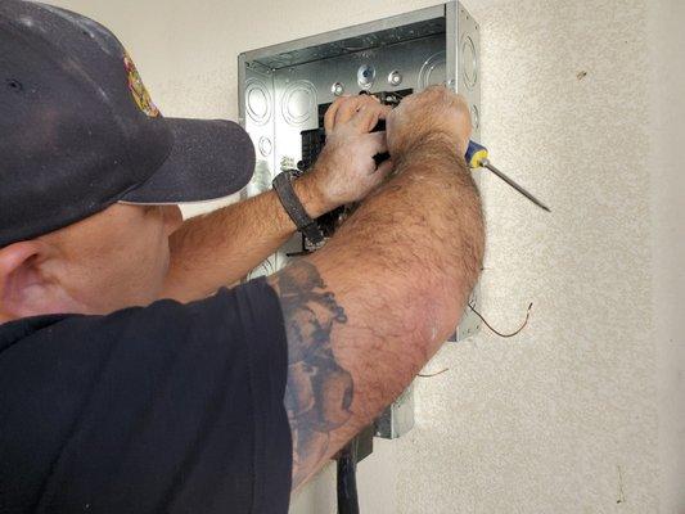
From where the picture was taken, the screwdriver is about 69.2 cm away.
Based on the photo, the length of the screwdriver shaft is estimated at 8.8 cm.
The distance separating the screwdriver at pixel (483, 162) and the screwdriver shaft at pixel (513, 184) is roughly 3.8 cm.
The camera sees the screwdriver shaft at a depth of 69.3 cm.
The breadth of the screwdriver shaft is about 0.6 cm.
